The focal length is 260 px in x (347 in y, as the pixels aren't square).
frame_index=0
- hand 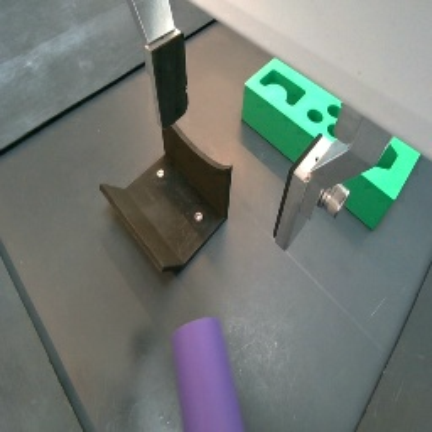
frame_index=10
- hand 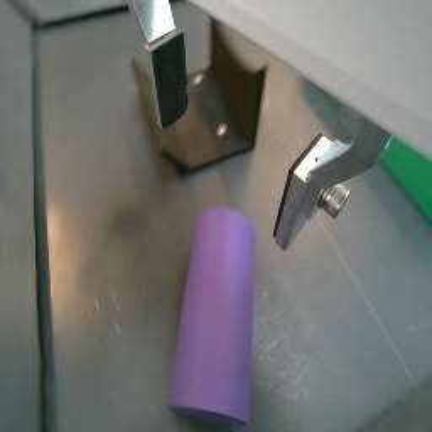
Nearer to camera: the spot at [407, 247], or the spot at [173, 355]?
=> The spot at [173, 355].
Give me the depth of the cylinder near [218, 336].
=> 15.6 centimetres.
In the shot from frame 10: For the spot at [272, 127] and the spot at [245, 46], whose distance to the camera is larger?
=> The spot at [245, 46].
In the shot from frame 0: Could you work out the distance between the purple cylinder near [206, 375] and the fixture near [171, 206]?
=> 16.9 centimetres.
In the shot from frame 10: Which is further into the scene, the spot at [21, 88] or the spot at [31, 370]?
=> The spot at [21, 88].
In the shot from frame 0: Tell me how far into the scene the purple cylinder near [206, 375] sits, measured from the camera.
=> 22.2 centimetres.
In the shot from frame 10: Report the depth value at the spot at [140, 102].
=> 32.5 centimetres.
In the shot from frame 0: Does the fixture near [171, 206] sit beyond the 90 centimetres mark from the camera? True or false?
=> False.
